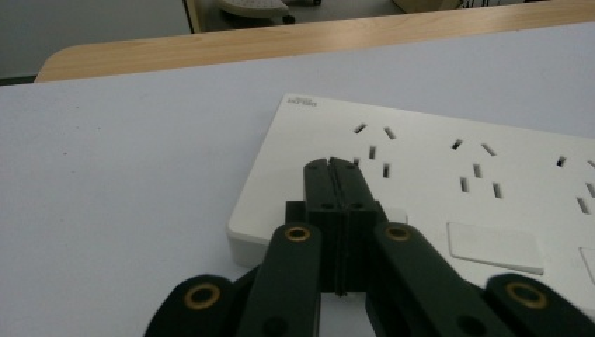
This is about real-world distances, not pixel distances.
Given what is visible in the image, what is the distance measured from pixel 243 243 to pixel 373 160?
64mm

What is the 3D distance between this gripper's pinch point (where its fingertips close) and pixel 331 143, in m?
0.03

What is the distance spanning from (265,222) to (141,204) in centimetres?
7.1

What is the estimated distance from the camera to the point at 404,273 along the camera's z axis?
0.191 feet

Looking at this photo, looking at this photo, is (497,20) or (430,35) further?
(497,20)

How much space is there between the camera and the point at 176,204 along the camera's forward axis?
14.3 cm

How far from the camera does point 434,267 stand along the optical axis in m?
0.06

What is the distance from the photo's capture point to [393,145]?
0.448 feet

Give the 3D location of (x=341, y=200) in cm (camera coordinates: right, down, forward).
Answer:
(1.2, 0.8, 8.2)

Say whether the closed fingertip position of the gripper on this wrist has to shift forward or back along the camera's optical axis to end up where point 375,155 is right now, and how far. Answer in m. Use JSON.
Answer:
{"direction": "forward", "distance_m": 0.019}

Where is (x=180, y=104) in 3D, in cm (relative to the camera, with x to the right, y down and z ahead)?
(-7.4, -4.1, 19.2)

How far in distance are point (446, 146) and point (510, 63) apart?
152mm

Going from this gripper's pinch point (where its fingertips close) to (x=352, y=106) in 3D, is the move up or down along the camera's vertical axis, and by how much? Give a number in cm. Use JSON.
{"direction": "up", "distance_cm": 3.9}

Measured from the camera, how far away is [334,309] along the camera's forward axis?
112 mm

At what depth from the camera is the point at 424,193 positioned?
119 millimetres

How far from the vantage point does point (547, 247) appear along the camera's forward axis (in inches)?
4.14

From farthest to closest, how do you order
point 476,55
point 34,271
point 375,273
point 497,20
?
1. point 497,20
2. point 476,55
3. point 34,271
4. point 375,273

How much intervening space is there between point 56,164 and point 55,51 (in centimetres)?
130.1

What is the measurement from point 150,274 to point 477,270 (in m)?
0.12

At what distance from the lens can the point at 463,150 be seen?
135 mm

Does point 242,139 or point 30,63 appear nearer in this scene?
point 242,139

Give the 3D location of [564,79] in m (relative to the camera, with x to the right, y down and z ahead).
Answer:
(0.193, -0.065, 0.218)

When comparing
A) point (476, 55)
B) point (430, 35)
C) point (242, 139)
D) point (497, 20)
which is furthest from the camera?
point (497, 20)

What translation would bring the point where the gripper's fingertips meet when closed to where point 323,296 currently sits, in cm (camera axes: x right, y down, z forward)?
(-0.1, 3.8, -0.7)

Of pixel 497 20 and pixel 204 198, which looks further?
pixel 497 20

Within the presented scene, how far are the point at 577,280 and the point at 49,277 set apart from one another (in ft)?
0.62

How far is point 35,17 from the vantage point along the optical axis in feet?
3.37
